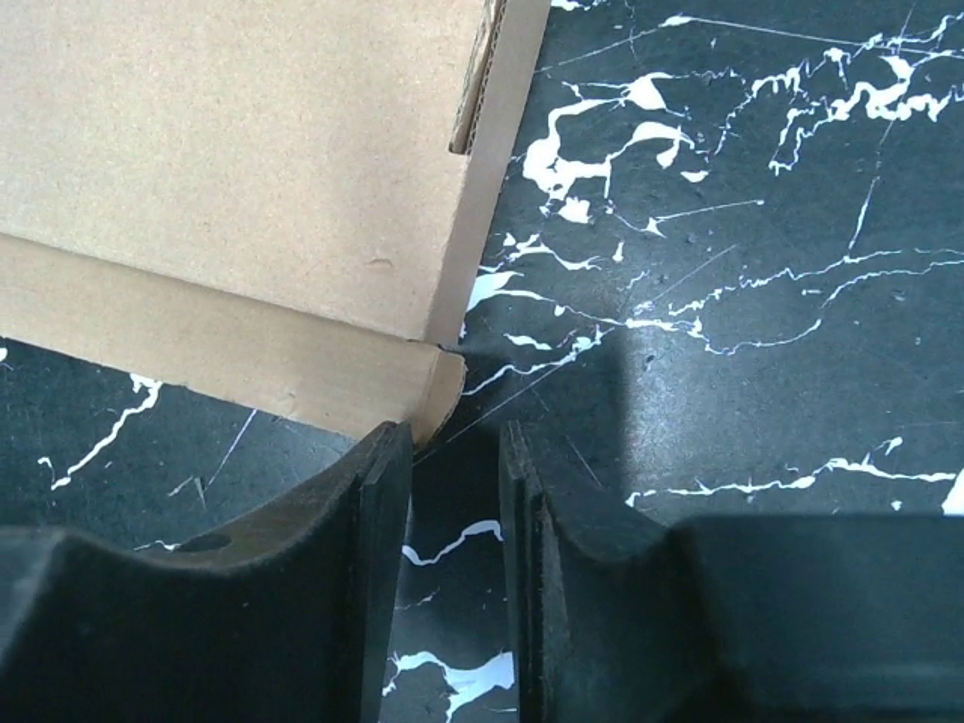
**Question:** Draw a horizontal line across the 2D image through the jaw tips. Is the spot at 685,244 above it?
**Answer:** yes

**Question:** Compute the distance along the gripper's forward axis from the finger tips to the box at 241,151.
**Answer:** 3.7 cm

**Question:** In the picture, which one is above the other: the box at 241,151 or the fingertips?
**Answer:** the box at 241,151

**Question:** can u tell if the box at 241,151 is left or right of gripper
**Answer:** left

